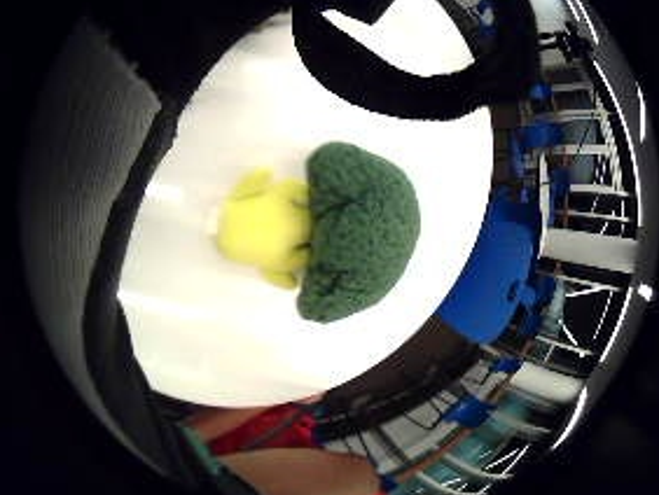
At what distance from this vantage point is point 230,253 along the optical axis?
129 mm

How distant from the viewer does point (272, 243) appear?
13.2 centimetres

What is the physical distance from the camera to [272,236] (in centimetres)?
13.1

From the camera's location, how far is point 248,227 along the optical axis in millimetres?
126

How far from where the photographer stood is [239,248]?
5.00 inches

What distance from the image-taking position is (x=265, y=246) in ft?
0.428
